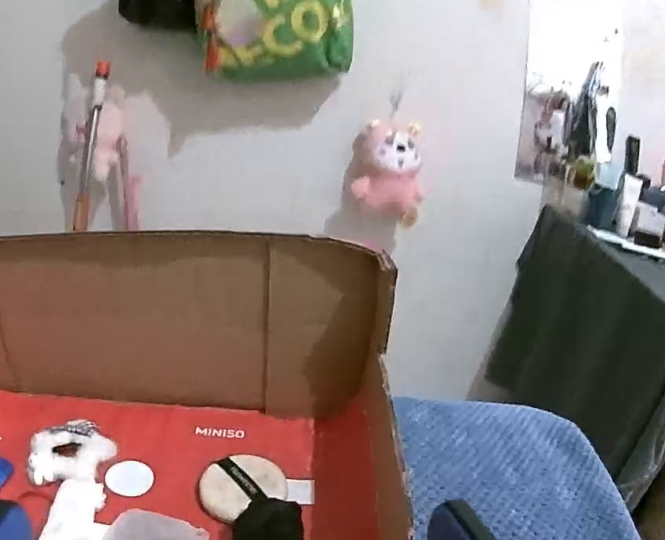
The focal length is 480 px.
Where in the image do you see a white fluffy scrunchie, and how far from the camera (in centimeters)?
[70,447], 26.4 centimeters

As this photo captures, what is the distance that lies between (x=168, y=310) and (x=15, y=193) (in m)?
1.236

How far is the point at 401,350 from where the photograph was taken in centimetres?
139.3

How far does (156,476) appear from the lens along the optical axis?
27.1cm

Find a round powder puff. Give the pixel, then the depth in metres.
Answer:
(242, 482), 0.266 metres

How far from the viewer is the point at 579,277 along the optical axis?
0.981 m

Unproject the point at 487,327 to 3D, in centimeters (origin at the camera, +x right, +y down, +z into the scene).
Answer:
(46.1, 15.0, 136.6)

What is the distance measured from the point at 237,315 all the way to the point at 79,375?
0.138 metres

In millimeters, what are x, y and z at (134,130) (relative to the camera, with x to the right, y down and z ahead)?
(-492, -384, 1149)

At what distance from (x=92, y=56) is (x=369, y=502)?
4.109ft

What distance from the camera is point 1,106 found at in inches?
43.26

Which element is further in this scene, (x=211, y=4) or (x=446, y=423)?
(x=211, y=4)

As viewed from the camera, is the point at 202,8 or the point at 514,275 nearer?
the point at 202,8

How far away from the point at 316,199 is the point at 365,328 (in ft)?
3.077

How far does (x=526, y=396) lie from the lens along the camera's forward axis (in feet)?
3.806

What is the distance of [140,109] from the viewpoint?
112.8cm

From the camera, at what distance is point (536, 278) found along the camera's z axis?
120.3 centimetres

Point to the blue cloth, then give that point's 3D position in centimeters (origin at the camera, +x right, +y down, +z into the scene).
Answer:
(540, 476), at (16.6, 14.4, 31.7)

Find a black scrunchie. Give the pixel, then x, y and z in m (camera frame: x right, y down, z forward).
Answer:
[270,533], at (-0.027, 0.132, 0.214)

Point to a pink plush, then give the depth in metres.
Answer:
(387,168), 1.103 metres

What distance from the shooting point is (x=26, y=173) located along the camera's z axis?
1.178 m

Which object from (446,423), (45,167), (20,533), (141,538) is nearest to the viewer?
(20,533)
